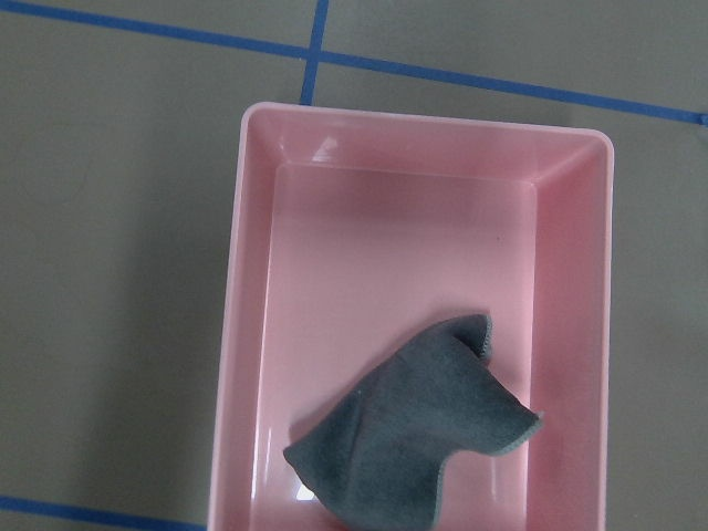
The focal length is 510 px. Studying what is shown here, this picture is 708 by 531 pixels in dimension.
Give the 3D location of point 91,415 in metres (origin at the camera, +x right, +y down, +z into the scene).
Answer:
(-0.214, 0.123, 0.414)

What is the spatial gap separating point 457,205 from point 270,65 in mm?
203

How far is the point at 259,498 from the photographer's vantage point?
408 millimetres

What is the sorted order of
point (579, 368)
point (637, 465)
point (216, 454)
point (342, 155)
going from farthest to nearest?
point (637, 465) → point (342, 155) → point (579, 368) → point (216, 454)

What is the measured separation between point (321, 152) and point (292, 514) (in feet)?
0.948

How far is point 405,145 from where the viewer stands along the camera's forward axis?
37.1 cm

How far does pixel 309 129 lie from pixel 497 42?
21.4 centimetres

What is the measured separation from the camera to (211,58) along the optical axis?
1.458 feet

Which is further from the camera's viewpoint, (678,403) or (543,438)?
(678,403)

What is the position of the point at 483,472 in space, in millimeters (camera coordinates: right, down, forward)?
(105, 170, 416)

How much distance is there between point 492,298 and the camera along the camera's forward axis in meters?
0.432

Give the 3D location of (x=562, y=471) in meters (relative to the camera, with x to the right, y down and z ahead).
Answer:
(0.150, 0.151, 0.370)

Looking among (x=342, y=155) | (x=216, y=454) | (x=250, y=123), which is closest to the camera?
(x=216, y=454)

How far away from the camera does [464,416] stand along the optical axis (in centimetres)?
35.8

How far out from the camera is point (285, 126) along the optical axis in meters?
0.352

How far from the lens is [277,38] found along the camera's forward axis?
44.8 centimetres

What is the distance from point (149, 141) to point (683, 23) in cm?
48.8

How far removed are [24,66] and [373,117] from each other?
325 mm

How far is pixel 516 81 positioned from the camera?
45.2cm

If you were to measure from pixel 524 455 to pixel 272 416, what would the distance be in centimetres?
20.9

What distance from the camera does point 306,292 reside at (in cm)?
42.7

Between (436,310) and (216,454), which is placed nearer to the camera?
(216,454)
